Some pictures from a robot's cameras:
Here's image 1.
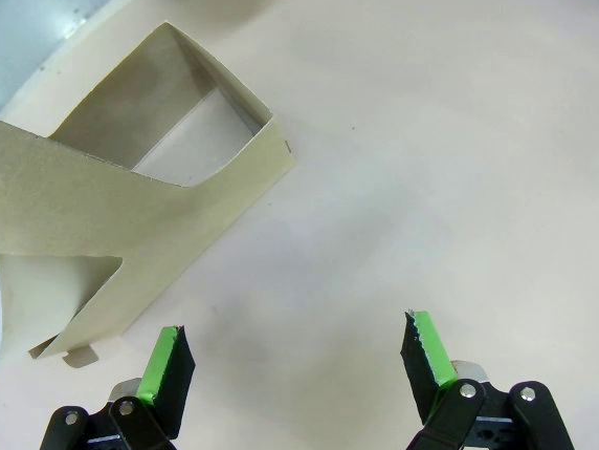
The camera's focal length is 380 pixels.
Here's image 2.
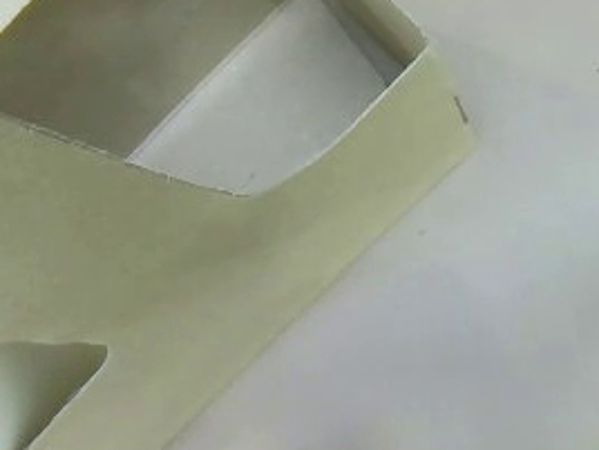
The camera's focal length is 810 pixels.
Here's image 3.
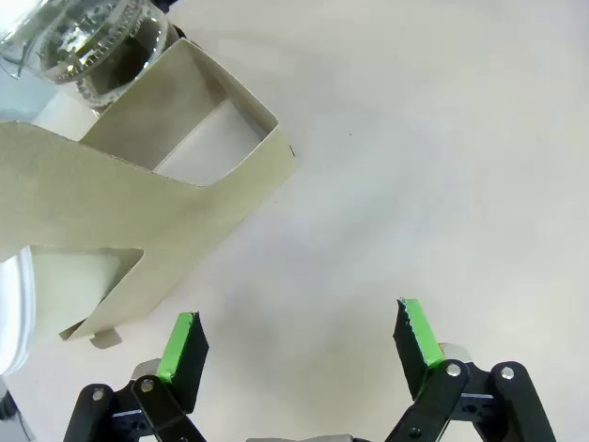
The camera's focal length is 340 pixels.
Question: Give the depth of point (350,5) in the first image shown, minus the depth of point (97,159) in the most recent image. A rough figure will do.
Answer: 6 in

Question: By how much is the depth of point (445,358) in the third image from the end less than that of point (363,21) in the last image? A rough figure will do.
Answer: 6 in

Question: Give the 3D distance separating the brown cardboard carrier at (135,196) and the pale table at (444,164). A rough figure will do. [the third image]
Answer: 8 in

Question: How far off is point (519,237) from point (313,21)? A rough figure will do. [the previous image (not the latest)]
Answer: 4 in

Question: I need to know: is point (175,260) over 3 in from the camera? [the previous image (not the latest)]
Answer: Yes

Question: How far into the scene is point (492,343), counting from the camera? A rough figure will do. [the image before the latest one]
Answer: 9 in

